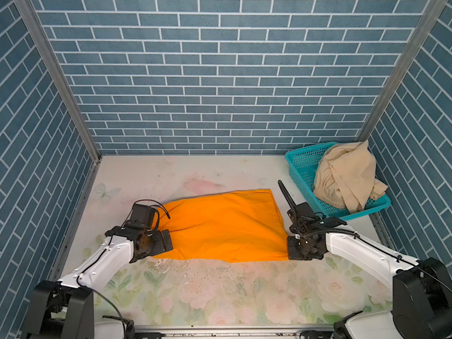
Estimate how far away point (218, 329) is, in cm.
79.0
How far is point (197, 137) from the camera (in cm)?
120.8
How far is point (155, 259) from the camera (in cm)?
92.4
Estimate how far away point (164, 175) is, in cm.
117.7
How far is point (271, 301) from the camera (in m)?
0.839
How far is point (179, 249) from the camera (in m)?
0.908
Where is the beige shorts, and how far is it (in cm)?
(346, 174), 102.3 cm
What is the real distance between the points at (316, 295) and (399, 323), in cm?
40.1
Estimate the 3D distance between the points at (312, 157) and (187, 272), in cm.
70.4
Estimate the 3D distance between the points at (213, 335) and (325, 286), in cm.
38.6
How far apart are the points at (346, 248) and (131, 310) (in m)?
0.643
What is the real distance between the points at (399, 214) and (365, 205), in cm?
12.3
